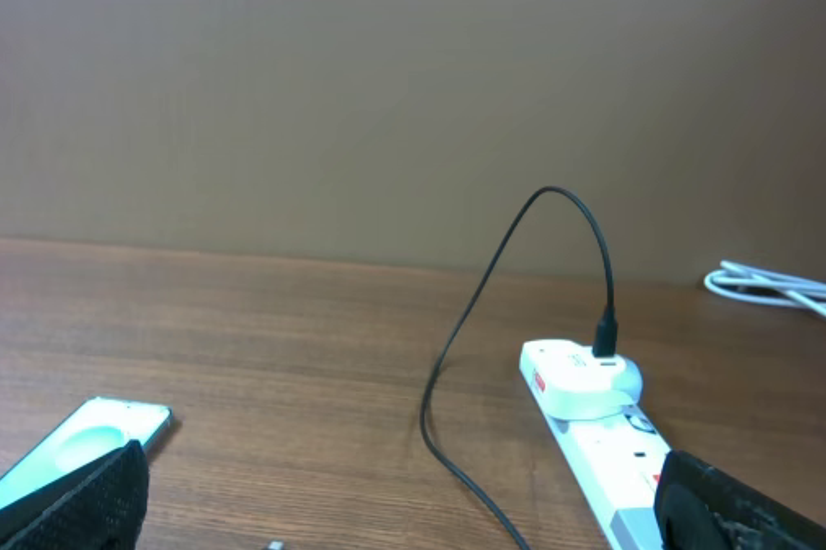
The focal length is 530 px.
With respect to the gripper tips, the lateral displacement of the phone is 20.4 cm to the left.
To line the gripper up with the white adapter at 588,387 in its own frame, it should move 12.3 cm to the right and 14.1 cm down.
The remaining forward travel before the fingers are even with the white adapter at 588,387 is 22.1 cm.
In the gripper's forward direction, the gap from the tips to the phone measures 21.6 cm.
